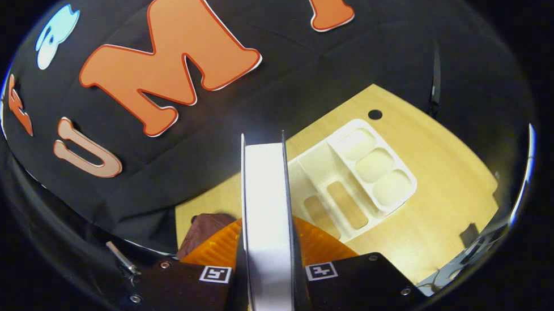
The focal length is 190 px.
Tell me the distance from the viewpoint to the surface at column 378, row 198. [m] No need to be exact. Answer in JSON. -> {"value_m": 0.32}
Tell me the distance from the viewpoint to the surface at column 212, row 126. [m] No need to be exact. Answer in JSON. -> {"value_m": 0.47}
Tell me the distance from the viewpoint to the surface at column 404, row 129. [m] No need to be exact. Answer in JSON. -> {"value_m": 0.50}
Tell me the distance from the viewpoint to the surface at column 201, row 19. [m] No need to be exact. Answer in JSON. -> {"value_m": 0.23}
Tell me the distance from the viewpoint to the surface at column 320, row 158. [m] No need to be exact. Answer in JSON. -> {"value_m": 0.46}
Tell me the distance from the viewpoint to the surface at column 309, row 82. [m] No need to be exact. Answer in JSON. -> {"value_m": 0.49}
